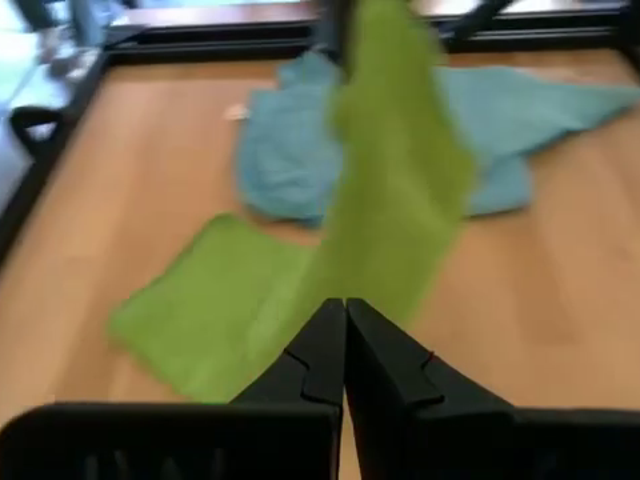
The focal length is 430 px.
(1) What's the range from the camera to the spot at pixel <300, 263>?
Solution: 404 mm.
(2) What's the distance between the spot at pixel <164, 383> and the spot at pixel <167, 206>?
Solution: 194 mm.
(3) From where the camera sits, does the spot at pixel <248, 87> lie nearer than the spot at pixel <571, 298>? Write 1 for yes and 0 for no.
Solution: 0
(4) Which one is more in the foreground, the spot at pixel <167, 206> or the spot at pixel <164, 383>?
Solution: The spot at pixel <164, 383>.
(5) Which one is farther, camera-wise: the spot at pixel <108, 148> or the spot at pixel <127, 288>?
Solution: The spot at pixel <108, 148>.
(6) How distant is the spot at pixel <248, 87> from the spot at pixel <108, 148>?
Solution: 197 mm.
